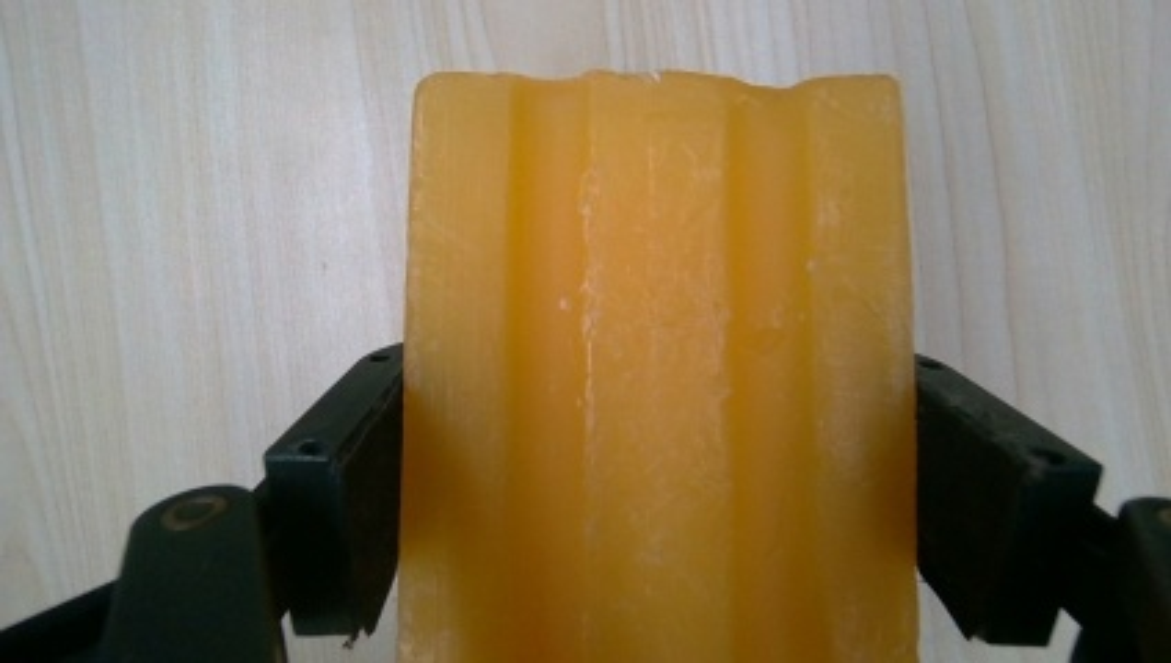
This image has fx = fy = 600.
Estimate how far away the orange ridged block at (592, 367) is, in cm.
7.8
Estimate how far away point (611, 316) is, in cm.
7.7
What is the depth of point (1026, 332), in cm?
17.3
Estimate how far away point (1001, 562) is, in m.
0.067
